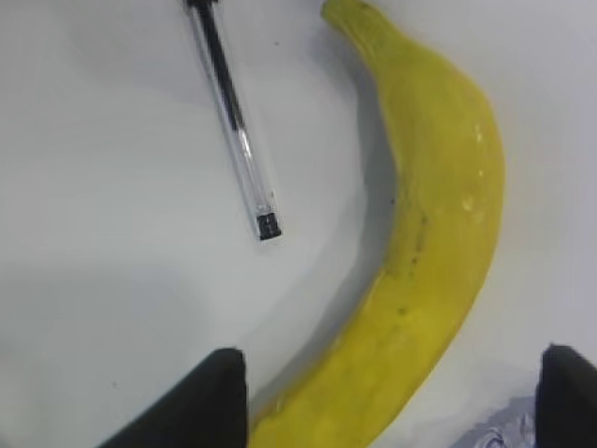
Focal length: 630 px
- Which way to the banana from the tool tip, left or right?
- right
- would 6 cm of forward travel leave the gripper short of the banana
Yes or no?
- yes
